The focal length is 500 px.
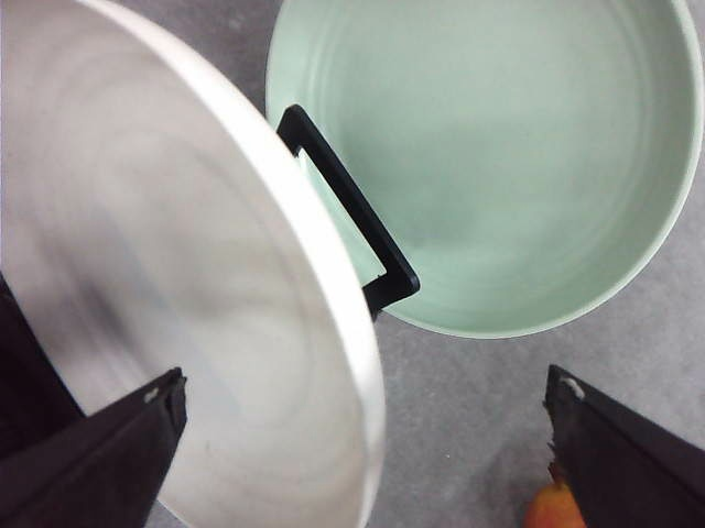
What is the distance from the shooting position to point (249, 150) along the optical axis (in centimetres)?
10.1

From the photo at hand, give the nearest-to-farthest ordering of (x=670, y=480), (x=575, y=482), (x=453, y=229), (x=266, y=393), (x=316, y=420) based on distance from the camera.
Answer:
1. (x=670, y=480)
2. (x=575, y=482)
3. (x=316, y=420)
4. (x=266, y=393)
5. (x=453, y=229)

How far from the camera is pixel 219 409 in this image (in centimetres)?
20.5

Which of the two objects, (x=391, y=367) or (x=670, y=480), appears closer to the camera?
(x=670, y=480)

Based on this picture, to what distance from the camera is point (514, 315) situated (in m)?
0.246

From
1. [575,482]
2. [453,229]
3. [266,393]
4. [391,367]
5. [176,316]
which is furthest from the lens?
[391,367]

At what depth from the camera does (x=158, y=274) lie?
197 millimetres

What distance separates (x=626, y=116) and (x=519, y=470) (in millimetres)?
225

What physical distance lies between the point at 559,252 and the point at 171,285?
167 mm

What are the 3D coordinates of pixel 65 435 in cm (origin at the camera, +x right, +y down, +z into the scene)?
(-5.4, 3.1, 9.1)

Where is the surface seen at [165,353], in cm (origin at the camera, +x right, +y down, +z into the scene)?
(-8.8, 4.0, 21.9)

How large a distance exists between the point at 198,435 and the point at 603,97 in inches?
8.55

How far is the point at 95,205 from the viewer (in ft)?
0.652

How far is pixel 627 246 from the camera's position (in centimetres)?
20.5

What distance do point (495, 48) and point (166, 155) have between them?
14.5 cm

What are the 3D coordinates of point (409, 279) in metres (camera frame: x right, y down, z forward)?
(0.020, 0.008, 0.239)

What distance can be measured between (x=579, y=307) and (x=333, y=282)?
0.156 meters

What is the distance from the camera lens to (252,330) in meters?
0.171

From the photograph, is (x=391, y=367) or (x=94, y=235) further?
(x=391, y=367)

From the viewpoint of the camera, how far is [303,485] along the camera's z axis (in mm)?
172

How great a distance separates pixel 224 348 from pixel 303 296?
2.41 inches

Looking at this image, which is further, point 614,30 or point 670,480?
point 614,30

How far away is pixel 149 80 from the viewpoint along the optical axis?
0.137m
